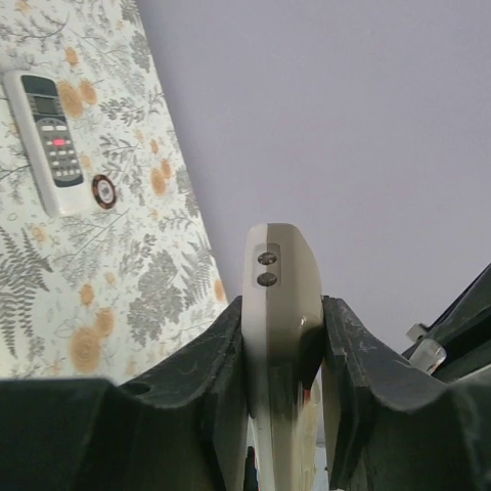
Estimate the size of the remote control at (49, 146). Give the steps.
Actual span ≈ 13.2 cm
Endpoints: (25, 72), (71, 214)
Span in the image = √((71 - 25)² + (214 - 72)²) = 149 px
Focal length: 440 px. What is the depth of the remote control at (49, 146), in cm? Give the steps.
Distance from the camera = focal length × actual span / span in the image = 440 × 13.2 / 149 = 39.0 cm
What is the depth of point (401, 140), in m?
0.707
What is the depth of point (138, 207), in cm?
57.1
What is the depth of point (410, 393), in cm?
7.0
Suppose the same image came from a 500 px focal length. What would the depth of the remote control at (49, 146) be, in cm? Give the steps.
Distance from the camera = focal length × actual span / span in the image = 500 × 13.2 / 149 = 44.3 cm
